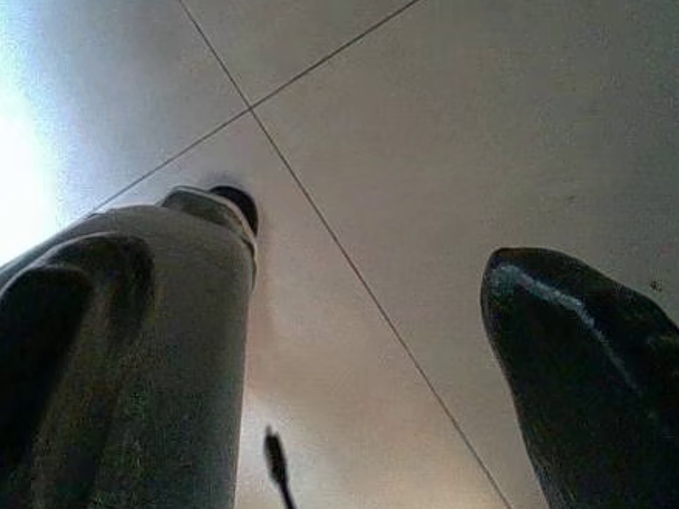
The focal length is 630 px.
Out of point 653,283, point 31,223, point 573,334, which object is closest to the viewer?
point 573,334

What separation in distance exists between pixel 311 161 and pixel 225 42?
5.66 inches

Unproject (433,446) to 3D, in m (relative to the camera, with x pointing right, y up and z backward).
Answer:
(0.094, -0.194, -0.662)

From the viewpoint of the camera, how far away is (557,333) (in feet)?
0.26

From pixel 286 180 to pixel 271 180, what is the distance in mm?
15

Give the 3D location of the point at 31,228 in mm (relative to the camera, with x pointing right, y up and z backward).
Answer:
(-299, 25, -583)

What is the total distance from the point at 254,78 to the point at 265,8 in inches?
2.68

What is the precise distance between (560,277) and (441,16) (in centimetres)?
58.4

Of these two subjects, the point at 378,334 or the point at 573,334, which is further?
the point at 378,334

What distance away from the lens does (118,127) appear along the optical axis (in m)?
0.59

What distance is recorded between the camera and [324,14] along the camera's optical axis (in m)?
0.60

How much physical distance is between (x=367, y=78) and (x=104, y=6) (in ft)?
0.87

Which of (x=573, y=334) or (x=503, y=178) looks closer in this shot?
(x=573, y=334)

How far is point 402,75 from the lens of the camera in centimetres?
61.4

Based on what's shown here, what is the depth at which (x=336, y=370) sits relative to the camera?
0.64 m

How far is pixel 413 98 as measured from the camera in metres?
0.62

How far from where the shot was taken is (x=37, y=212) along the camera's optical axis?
58.3 cm

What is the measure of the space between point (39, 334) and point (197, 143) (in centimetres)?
55.3

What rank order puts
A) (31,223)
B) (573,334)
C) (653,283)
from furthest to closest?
(653,283)
(31,223)
(573,334)

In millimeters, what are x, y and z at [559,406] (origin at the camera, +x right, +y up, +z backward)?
(27, -19, -82)

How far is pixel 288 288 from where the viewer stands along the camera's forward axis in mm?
620

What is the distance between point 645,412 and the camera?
0.216ft

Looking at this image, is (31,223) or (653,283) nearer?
(31,223)
